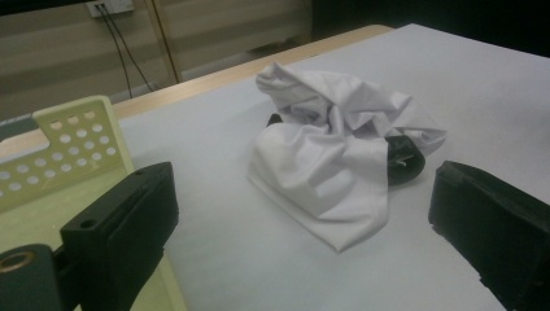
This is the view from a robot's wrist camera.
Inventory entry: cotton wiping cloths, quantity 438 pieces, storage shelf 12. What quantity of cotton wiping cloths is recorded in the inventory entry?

The recorded quantity is 438 pieces.

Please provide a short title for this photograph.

Crumpled White Cloth Between Gripper Jaws

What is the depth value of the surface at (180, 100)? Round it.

The camera is 43 cm from the surface at (180, 100).

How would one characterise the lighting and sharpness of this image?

Rather dim and slightly soft

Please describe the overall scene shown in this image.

A crumpled white cloth lies on a pale tabletop, partly covering a dark object. Two dark gripper jaws are visible at the left and right, and a yellow-green tray with round perforations stands on the left. Behind the table are a beige surface and hanging dark cables.

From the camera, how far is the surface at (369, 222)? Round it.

It's 24 cm away.

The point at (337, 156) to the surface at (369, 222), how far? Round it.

Roughly 6 cm.

